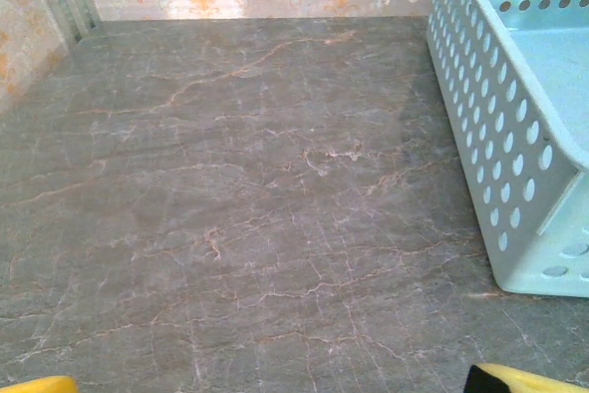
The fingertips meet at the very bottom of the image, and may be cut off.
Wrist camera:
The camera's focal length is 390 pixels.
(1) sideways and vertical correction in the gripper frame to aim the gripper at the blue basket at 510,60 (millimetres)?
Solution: right by 97 mm; up by 69 mm
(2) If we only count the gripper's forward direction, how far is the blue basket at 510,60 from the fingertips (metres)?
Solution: 0.106 m
